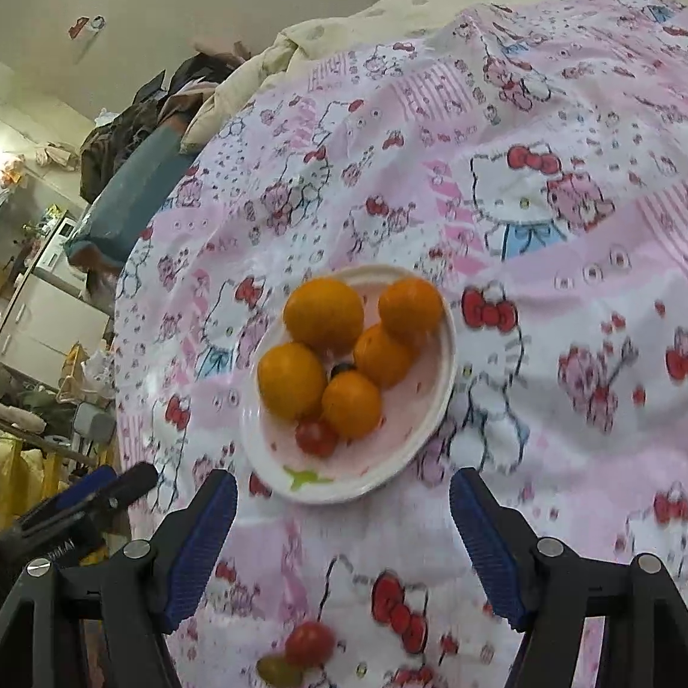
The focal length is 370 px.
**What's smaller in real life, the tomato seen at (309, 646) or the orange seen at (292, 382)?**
the tomato

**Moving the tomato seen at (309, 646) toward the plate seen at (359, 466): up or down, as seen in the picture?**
up

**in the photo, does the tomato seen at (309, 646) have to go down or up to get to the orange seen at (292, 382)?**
up

